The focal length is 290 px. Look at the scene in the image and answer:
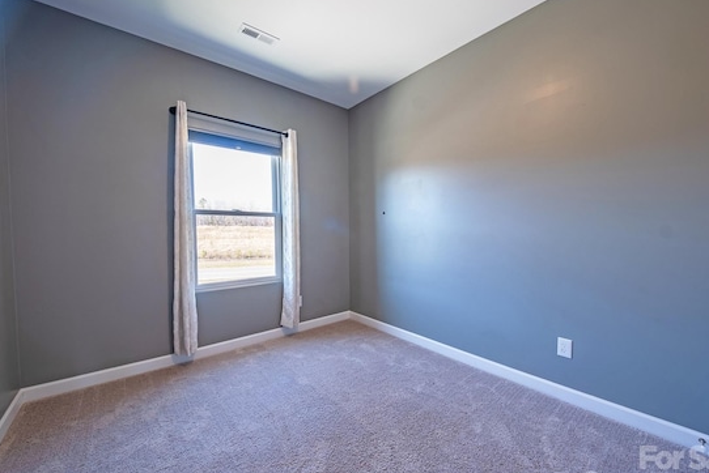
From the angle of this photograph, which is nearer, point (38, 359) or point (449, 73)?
point (38, 359)

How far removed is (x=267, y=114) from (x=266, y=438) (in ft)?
9.07

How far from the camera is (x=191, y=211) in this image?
98.8 inches

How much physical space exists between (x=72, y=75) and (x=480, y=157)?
3.06 meters

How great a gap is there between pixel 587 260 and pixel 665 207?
45cm

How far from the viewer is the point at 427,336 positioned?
9.07ft

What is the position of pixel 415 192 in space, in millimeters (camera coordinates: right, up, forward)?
(604, 430, 2888)

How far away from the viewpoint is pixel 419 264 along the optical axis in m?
2.86

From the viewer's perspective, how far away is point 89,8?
6.75 ft

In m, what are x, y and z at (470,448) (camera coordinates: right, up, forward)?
(0.60, -1.11, 1.48)

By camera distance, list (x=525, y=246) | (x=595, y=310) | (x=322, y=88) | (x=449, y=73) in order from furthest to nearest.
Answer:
(x=322, y=88) > (x=449, y=73) > (x=525, y=246) > (x=595, y=310)

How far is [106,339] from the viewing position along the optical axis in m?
2.18

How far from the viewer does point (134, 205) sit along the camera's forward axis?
2.30m

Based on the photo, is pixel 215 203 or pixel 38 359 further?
pixel 215 203

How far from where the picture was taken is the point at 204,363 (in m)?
2.48

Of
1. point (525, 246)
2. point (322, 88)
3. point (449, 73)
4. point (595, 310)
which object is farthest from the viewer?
point (322, 88)

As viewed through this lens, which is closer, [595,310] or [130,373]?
[595,310]

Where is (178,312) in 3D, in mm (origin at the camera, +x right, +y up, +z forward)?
(-1460, -639, 2403)

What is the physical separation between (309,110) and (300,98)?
0.15m

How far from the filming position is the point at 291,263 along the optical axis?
3.06 meters

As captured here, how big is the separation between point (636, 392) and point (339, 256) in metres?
2.74

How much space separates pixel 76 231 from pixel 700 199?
378 cm

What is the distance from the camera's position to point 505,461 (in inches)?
54.7
